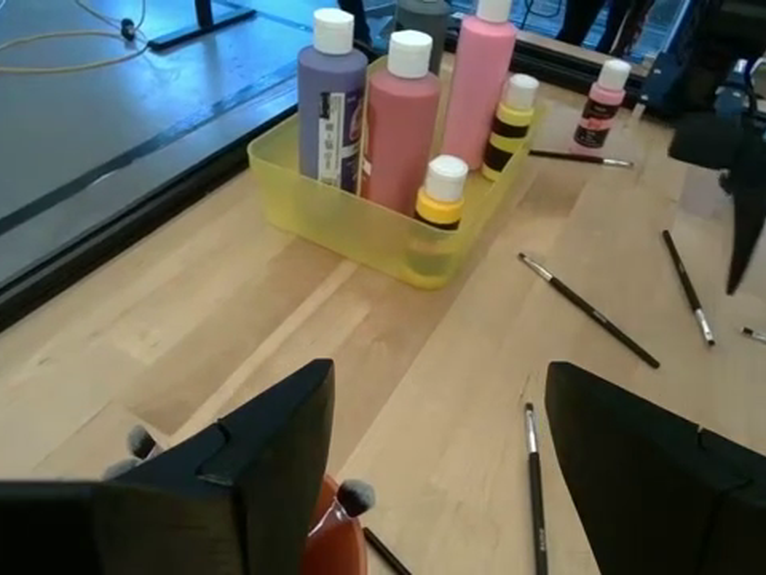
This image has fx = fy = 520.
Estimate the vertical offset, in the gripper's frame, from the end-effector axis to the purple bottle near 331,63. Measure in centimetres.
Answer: Up by 8.3 centimetres.
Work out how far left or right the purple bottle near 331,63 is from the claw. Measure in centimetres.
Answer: Left by 5.2 centimetres.
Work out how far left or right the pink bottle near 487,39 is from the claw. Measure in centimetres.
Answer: Right by 7.1 centimetres.
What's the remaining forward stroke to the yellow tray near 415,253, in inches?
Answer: 10.6 inches.
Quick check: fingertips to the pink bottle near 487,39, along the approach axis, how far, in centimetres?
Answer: 38.9 centimetres.
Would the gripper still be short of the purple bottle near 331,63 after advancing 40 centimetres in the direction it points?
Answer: Nope.
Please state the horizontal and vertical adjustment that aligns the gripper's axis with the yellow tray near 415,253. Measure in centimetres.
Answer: Right by 0.7 centimetres, down by 4.6 centimetres.
